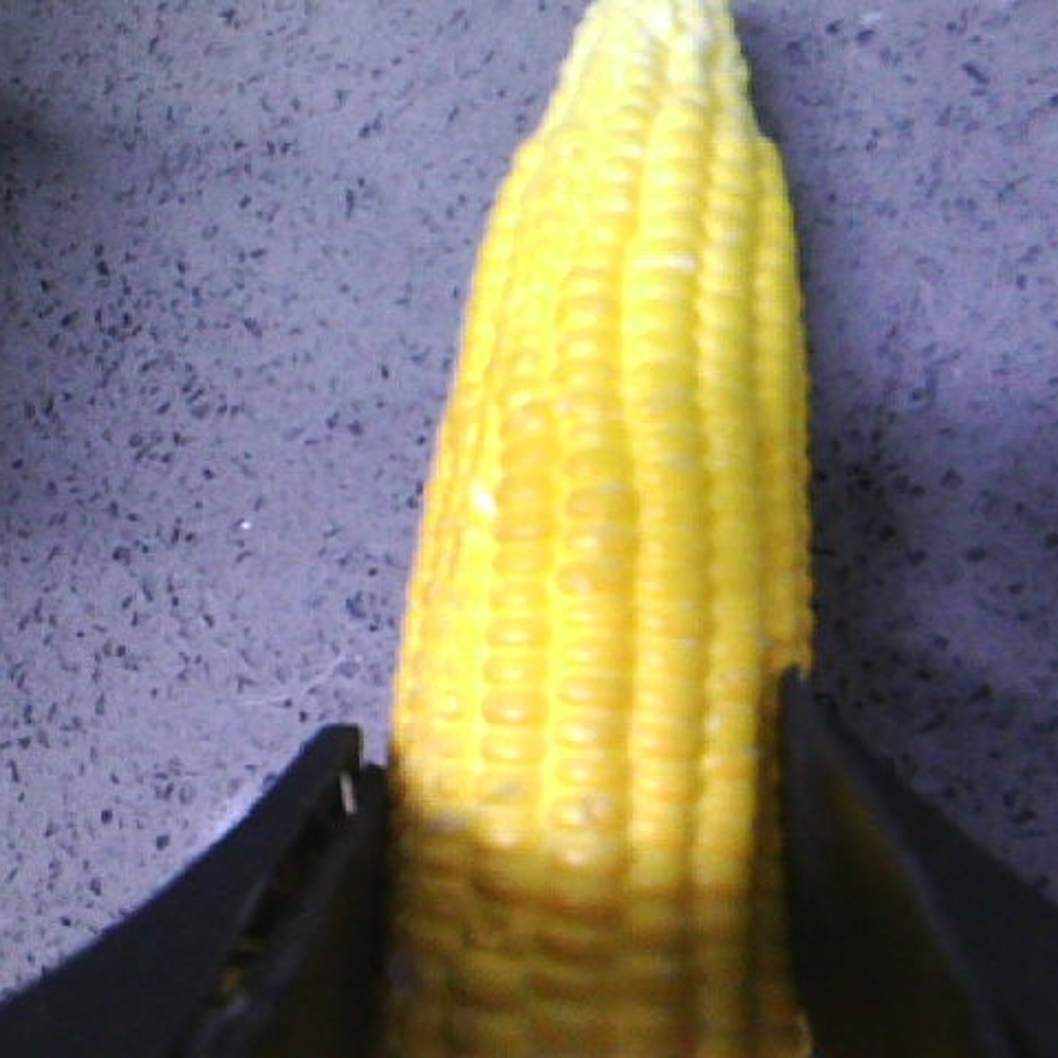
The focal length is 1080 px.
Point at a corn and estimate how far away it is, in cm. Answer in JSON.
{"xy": [609, 616], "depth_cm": 10.0}
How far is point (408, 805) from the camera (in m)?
0.097
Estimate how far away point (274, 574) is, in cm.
17.3
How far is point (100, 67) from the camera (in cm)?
20.4
